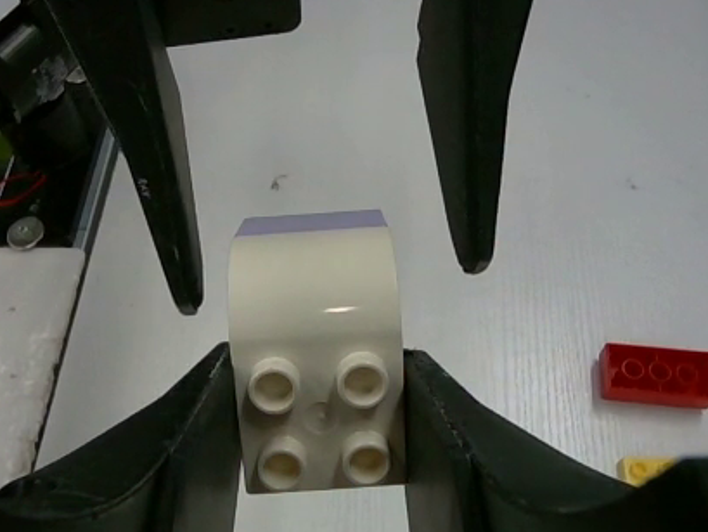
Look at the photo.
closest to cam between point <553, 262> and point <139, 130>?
point <139, 130>
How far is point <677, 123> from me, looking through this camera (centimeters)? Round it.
55
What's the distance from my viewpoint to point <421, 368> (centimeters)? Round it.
13
